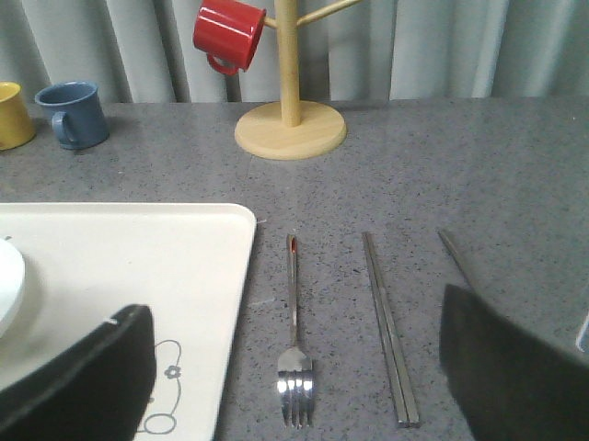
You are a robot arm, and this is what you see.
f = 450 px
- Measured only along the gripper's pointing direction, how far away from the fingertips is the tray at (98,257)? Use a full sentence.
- The gripper's remaining advance to be level with the tray at (98,257) is 28.4 centimeters.
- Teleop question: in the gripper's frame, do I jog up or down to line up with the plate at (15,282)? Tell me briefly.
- Move down.
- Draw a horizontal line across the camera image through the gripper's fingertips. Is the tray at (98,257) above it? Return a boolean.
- True.
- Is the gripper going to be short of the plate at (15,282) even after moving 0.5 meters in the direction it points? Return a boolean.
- false
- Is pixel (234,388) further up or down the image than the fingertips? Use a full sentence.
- In the image, pixel (234,388) appears further down.
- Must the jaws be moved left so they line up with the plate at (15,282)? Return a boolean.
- true
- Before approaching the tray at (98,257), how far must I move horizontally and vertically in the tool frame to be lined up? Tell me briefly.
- You'd move 18.5 centimeters left and 12.0 centimeters down.
